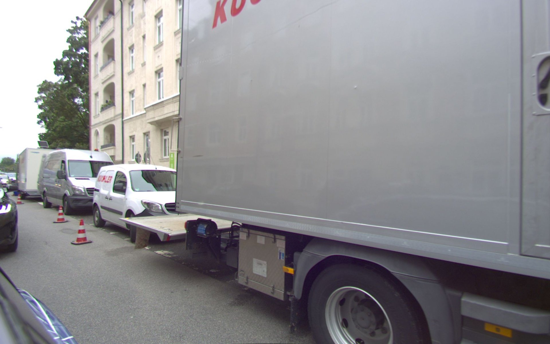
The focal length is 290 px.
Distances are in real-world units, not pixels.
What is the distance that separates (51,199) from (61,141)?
33609 mm

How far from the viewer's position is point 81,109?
45.0 meters

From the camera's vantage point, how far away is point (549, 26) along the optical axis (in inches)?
52.1

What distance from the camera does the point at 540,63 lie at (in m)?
1.35

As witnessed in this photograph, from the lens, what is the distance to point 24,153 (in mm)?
16095

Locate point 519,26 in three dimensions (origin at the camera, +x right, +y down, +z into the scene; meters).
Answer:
(1.23, -0.69, 1.41)

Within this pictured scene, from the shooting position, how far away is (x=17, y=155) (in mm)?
18920

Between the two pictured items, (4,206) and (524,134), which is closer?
(524,134)

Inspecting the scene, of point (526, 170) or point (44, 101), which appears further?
point (44, 101)

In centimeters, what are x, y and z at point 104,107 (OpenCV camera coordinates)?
(-1572, -589, 2711)

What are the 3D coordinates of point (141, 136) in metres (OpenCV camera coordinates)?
(-9.81, -2.56, 21.72)

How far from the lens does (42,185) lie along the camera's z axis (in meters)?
13.2

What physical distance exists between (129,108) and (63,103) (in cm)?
2492

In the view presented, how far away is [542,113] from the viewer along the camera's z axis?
53.1 inches

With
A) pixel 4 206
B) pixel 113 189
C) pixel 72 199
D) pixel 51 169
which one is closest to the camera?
pixel 4 206

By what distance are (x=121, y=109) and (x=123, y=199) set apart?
2113 cm

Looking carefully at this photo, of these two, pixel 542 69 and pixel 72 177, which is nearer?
pixel 542 69

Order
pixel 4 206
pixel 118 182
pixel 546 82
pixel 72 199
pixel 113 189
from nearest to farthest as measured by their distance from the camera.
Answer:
1. pixel 546 82
2. pixel 4 206
3. pixel 113 189
4. pixel 118 182
5. pixel 72 199

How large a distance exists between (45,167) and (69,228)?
7.59 metres

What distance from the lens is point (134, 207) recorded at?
20.1 ft

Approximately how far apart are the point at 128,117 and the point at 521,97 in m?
26.1

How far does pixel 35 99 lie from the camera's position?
3937 cm

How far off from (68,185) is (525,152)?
490 inches
